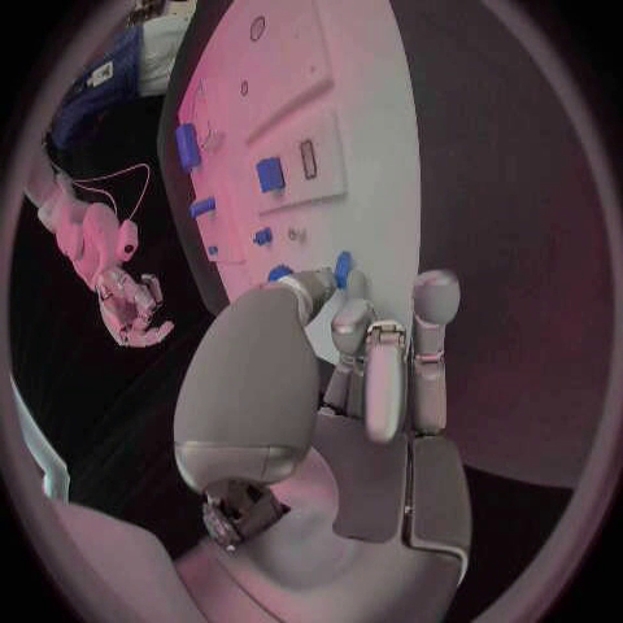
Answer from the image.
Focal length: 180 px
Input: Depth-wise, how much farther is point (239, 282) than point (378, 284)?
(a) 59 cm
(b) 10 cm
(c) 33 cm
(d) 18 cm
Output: d
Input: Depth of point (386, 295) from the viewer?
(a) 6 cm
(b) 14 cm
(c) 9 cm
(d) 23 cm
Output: b
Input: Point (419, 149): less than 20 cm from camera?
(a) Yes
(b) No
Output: a
